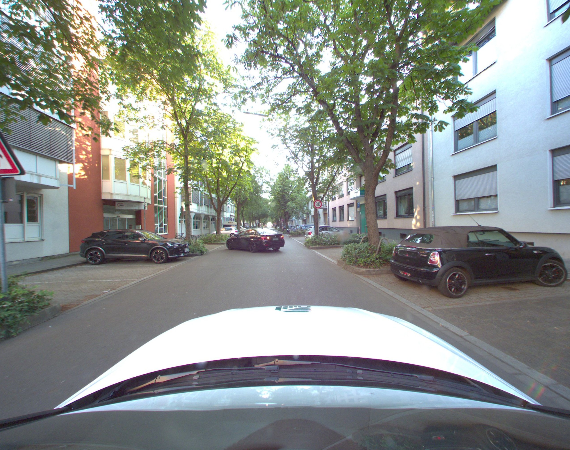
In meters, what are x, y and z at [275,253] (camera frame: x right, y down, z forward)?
(-0.47, 1.53, 11.64)

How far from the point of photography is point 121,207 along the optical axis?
15.6 metres

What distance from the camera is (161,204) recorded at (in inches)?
974

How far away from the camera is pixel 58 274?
26.0ft

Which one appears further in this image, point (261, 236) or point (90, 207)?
point (90, 207)

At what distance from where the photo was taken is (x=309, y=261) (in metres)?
8.95

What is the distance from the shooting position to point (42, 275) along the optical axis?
759 centimetres

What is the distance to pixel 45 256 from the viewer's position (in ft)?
34.2

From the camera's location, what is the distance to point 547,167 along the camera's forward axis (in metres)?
6.98

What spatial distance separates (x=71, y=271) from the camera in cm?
847

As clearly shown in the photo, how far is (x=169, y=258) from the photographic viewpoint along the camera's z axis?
10.2 metres

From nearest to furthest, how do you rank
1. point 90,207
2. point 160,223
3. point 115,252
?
1. point 115,252
2. point 90,207
3. point 160,223

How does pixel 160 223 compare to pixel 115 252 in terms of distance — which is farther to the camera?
pixel 160 223

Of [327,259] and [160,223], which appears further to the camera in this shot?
[160,223]

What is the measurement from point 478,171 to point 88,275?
15998 millimetres

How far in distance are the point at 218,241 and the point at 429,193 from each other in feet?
54.0

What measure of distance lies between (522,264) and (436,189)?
8.32m

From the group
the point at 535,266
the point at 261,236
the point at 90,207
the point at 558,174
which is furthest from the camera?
the point at 90,207

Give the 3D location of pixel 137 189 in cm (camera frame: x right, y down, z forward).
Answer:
(-1061, -252, 1584)

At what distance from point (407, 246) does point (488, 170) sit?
741 cm

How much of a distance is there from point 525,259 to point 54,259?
57.5 ft

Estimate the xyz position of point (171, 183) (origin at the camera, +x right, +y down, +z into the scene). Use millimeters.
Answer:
(-12567, -4538, 24344)

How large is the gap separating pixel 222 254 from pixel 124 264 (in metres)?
4.45
